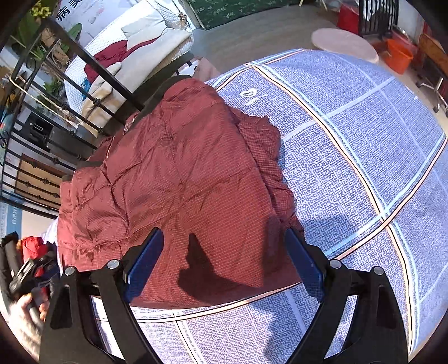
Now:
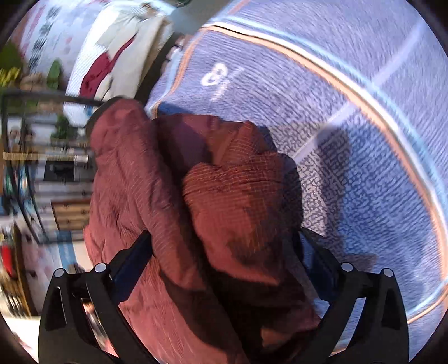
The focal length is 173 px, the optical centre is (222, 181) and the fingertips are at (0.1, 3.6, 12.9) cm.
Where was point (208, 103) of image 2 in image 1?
[241, 105]
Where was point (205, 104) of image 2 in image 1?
[238, 105]
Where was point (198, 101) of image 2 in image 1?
[234, 102]
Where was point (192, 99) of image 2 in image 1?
[230, 100]
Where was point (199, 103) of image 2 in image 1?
[235, 103]
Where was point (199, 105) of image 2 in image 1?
[235, 105]
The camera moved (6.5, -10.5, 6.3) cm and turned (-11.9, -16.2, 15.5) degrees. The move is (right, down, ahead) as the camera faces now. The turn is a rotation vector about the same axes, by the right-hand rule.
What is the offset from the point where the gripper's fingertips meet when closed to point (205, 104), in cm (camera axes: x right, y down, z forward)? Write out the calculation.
Same point in image 1: (238, 105)
Lens distortion: too large to triangulate
Estimated depth ≈ 14.0 cm
Right of the camera ≈ -1.5 cm
Down from the camera ≈ -6.7 cm
From the fingertips = (right, down, depth) - fingertips = (-1.5, -6.7, 14.0) - (0.1, 3.6, 12.9) = (-1.6, -10.3, 1.1) cm
Between the fingers? no
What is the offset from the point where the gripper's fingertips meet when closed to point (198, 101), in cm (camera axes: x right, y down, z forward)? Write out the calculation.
Same point in image 1: (234, 102)
Lens distortion: small
Corrected for the turn = (234, 102) rotated by (11.9, 16.2, -15.5) degrees = (258, 41)
Disparity in x = 258 - 198 = 60 px
Pixels from centre = 258 - 222 = 36 px
Depth = (focal length × move right - pixels from centre × move ahead) / disparity = (173 × 6.5 - 36 × 6.3) / 60 = (1124.5 - 226.8) / 60 = 897.7 / 60 = 15.0 cm
Right of the camera ≈ -2.2 cm
Down from the camera ≈ -7.6 cm
From the fingertips = (right, down, depth) - fingertips = (-2.2, -7.6, 15.0) - (0.1, 3.6, 12.9) = (-2.3, -11.2, 2.1) cm
Between the fingers? no
